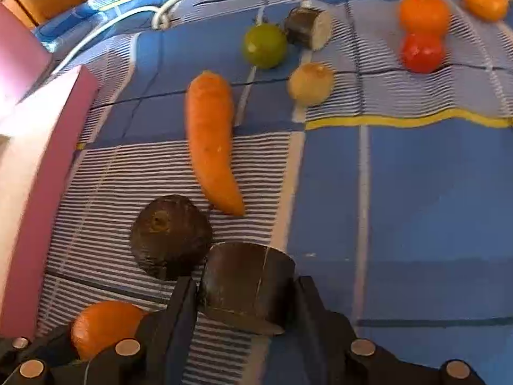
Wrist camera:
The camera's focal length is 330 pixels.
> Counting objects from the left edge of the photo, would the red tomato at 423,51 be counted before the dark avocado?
no
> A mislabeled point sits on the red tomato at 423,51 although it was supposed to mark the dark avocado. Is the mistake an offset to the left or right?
right
